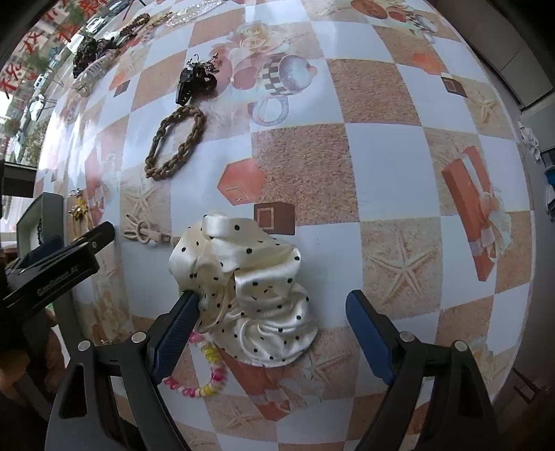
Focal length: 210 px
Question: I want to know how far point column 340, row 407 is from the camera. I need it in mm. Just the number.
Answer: 124

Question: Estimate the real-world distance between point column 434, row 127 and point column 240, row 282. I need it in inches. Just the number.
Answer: 6.8

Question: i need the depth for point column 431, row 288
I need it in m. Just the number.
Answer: 0.114

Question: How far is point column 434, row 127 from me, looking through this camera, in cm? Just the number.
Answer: 11.0

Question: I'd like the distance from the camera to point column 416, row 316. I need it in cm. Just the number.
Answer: 11.6

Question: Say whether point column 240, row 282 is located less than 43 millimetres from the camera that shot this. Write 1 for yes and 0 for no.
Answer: 0

